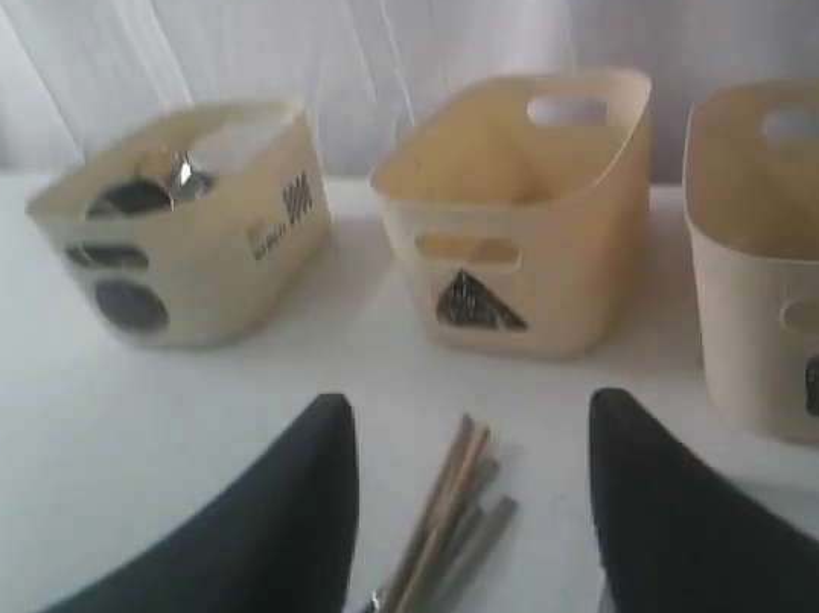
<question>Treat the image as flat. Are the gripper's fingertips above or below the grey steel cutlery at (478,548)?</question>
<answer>The gripper's fingertips appear above the grey steel cutlery at (478,548) in the image.</answer>
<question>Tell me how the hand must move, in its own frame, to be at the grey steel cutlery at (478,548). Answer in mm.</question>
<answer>Go 13 mm to the right, 238 mm down and 240 mm forward.</answer>
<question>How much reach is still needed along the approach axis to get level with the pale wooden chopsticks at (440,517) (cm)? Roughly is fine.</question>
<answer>26 cm from the fingertips.</answer>
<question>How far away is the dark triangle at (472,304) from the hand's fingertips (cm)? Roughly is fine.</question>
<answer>Looks like 43 cm.</answer>
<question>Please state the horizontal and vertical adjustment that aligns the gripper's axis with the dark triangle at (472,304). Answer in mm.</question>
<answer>To center the dark triangle at (472,304) on the tool axis, the gripper moves 13 mm to the right and 158 mm down.</answer>
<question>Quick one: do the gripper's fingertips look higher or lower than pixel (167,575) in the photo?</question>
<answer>In the photo, the gripper's fingertips appear higher than pixel (167,575).</answer>
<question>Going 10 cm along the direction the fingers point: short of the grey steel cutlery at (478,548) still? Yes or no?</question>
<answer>Yes.</answer>
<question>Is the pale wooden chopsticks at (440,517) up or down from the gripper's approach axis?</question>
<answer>Move the gripper down.</answer>
